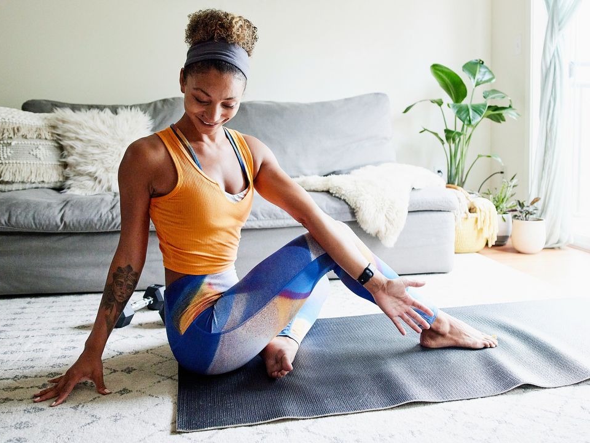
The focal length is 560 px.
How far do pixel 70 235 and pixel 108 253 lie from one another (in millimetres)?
182

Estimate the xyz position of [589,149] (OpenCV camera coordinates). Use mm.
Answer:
(1967, -479, 3727)

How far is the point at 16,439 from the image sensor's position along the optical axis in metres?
1.30

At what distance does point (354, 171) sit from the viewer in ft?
10.2

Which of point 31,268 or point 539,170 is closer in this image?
point 31,268

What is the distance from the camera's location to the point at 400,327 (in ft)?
4.83

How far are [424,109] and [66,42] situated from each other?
2.38 m

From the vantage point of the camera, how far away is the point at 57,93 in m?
3.54

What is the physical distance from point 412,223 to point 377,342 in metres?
1.00

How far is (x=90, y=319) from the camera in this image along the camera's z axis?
2.19 meters

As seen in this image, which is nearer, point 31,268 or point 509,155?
point 31,268

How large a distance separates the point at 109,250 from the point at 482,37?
292 cm

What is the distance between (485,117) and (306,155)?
4.77 ft

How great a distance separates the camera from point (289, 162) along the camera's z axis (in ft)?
10.5

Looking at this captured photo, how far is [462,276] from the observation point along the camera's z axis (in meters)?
2.69

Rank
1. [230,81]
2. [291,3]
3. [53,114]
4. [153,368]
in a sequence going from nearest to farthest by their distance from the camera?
[230,81]
[153,368]
[53,114]
[291,3]

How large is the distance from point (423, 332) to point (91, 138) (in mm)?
2016

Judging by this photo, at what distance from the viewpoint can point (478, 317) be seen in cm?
202

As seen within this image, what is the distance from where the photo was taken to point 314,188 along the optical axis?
8.99 ft

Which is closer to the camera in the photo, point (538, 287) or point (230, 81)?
point (230, 81)

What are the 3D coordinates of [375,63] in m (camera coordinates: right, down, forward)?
(0.55, -1.07, 3.82)

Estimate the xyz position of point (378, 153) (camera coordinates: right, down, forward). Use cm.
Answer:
(50, -41, 337)

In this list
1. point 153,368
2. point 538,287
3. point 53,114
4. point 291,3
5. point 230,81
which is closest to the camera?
point 230,81
